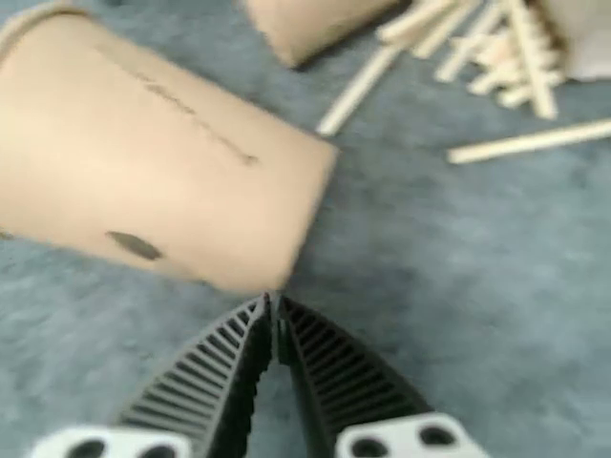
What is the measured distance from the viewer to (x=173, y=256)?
111 millimetres

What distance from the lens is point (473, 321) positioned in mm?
133

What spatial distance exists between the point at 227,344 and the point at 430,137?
9.0cm

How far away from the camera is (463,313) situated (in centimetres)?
13.3

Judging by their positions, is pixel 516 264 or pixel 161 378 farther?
pixel 516 264

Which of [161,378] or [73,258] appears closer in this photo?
[161,378]

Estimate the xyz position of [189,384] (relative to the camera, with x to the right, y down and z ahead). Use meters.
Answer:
(-0.022, 0.033, 0.091)

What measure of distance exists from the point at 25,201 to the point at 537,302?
145mm

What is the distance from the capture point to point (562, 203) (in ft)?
0.455

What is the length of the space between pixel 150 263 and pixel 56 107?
0.044 m

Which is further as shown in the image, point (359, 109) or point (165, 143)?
point (359, 109)

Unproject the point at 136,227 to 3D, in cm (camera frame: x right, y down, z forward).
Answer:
(-3.9, 0.1, 10.6)

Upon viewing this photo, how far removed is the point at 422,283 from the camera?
0.440 ft

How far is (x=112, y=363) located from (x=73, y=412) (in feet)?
0.059

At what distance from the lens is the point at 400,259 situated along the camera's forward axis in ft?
0.444

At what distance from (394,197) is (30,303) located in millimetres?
119

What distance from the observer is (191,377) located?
92mm

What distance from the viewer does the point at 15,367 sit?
13.2 cm

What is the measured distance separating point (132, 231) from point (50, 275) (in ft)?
0.164

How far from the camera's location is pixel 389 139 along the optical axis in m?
0.140

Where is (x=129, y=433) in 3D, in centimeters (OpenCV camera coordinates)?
(-2.8, 3.5, 7.3)
